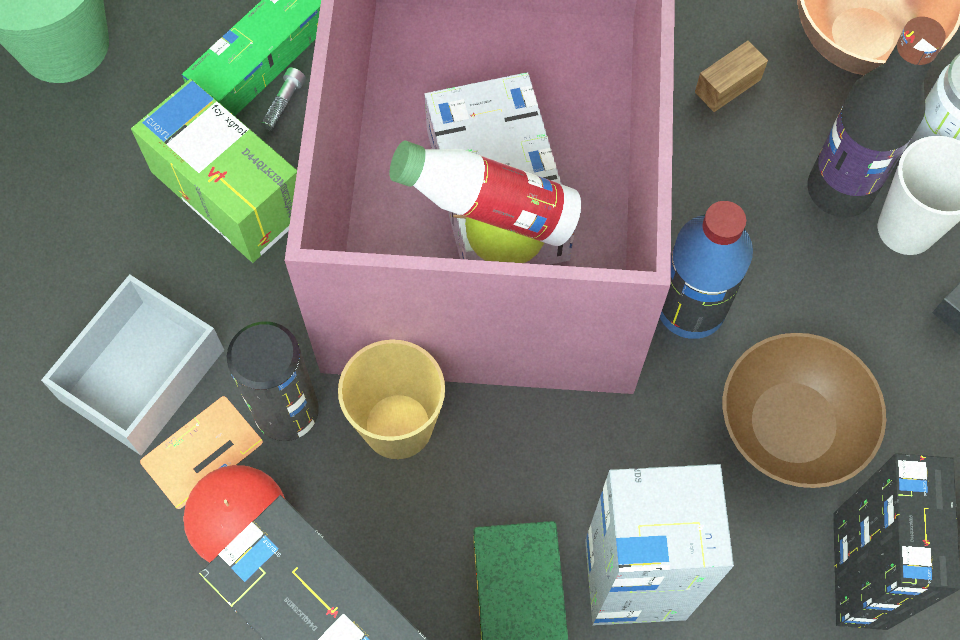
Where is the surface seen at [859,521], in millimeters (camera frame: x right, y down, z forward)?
(280, 148, 959)

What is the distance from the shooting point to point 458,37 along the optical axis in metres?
1.206

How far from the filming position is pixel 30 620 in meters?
1.003

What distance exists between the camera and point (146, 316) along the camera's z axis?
1.097 meters

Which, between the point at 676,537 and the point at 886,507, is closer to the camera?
the point at 676,537

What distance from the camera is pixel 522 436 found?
3.482 feet

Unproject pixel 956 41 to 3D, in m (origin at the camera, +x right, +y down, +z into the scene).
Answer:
(0.443, -0.259, 1.209)

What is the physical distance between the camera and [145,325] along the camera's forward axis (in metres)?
1.094

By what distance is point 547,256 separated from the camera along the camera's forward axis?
109.9cm

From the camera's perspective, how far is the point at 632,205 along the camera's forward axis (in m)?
1.094

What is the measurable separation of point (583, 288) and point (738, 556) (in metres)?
0.282

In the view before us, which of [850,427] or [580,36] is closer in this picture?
[850,427]

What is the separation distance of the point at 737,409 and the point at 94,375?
529mm

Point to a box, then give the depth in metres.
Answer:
[897,543], 0.864 metres

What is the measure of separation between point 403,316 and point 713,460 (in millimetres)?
289

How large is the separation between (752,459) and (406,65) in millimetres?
475

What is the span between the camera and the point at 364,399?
1.042 m
